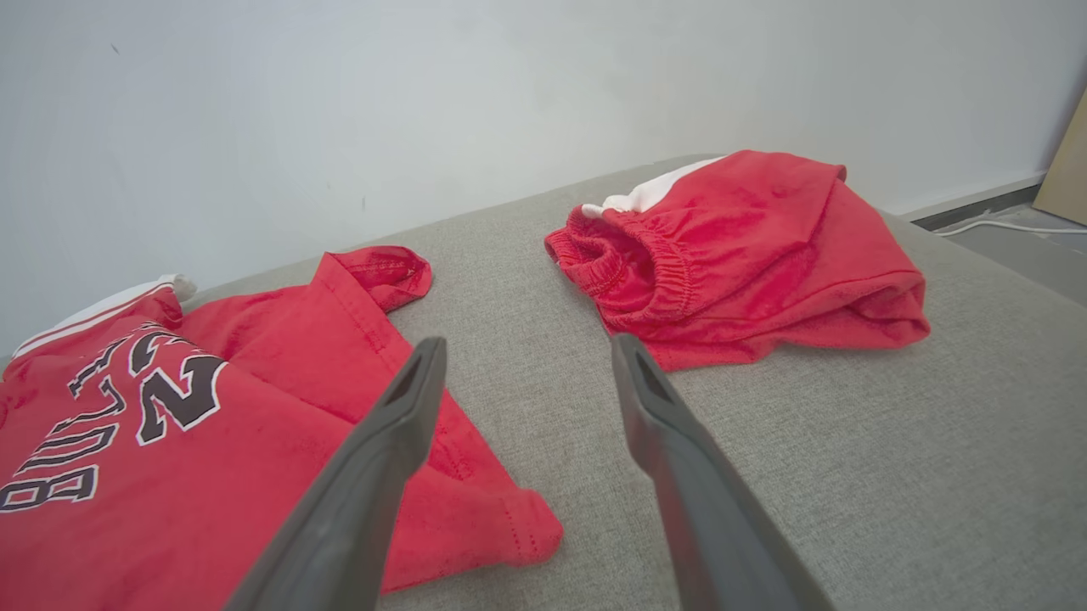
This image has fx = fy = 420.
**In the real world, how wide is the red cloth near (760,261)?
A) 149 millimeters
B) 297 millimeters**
A) 149 millimeters

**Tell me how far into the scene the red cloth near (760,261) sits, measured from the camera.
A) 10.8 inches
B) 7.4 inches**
B) 7.4 inches

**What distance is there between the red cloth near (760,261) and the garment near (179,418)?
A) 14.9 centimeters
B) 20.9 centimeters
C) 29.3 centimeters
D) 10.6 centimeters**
C) 29.3 centimeters

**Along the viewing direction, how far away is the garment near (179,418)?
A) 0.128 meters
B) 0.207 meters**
B) 0.207 meters

